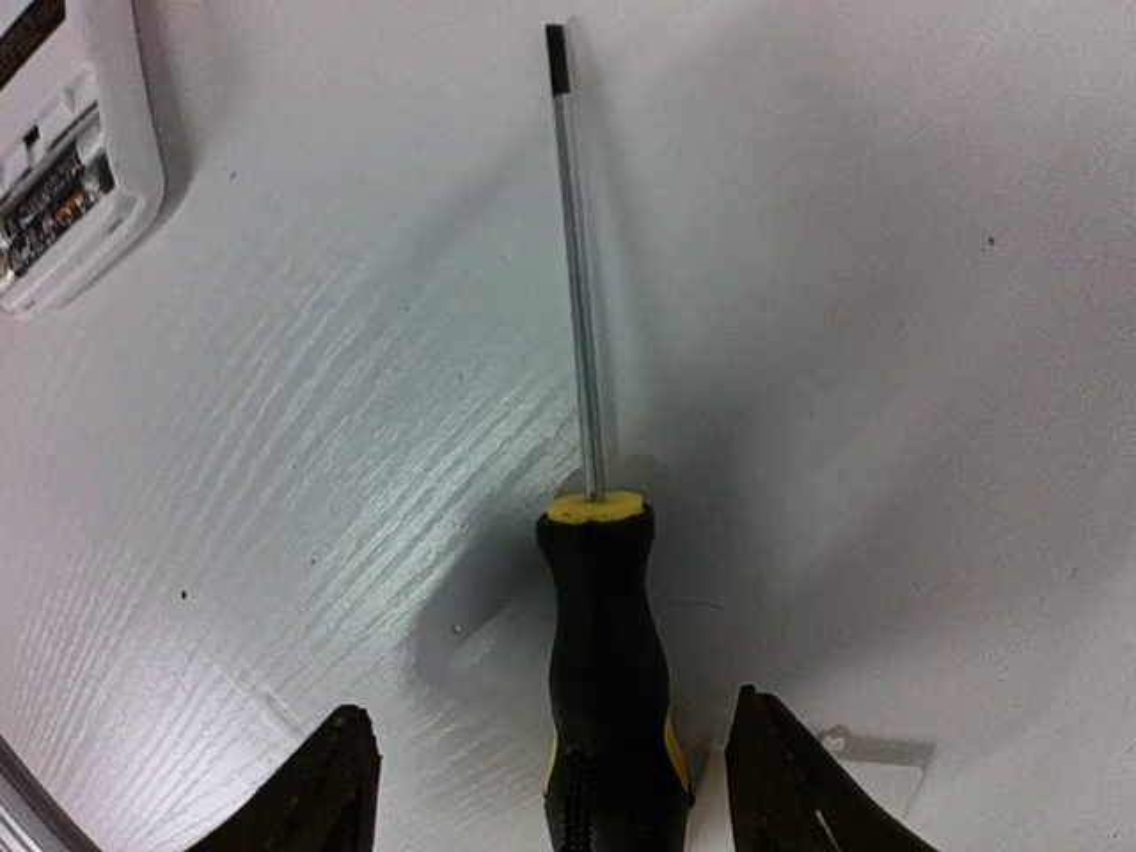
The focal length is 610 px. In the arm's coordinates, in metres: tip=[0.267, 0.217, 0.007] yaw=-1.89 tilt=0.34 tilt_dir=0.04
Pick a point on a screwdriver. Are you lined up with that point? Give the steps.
Screwdriver: at (616, 785)
Going straight down, the gripper lands at: (551, 738)
Error right in the image: about 0.011 m
Error up in the image: about -0.003 m
Image right, in the arm's axes = (cos(yaw), sin(yaw)) = (cos(-1.89), sin(-1.89)) = (-0.314, -0.949)
Image up, in the arm's axes = (-sin(yaw), cos(yaw)) = (0.949, -0.314)
Move = error right * image right + error up * image up = 0.011 * (-0.314, -0.949) + (-0.003) * (0.949, -0.314) = (-0.006, -0.009) m
Goal = tip + move = (0.267, 0.217) + (-0.006, -0.009) = (0.261, 0.208) m
Length of the move = sqrt((-0.006)^2 + (-0.009)^2) = 0.011 m
Lined up (within 0.02 m)? 0.011 < 0.02, so yes
